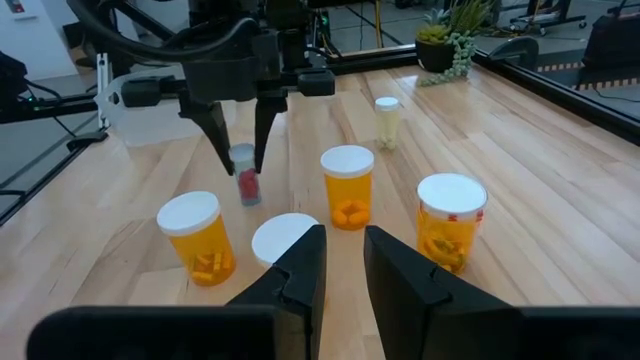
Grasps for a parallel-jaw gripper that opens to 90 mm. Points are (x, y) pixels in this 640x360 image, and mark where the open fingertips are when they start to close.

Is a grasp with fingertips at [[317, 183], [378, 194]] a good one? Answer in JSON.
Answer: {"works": true}

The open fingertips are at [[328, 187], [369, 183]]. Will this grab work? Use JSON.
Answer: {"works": false, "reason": "too_narrow"}

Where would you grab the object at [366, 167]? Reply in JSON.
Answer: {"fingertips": [[312, 187], [386, 183]]}

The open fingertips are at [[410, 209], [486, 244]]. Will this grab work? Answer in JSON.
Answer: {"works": true}

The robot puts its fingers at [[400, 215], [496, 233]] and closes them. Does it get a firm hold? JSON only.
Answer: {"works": true}

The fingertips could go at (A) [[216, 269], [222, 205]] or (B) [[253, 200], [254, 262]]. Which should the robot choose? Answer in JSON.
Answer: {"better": "A", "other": "misses"}

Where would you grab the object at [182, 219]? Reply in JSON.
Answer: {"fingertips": [[156, 255], [239, 221]]}

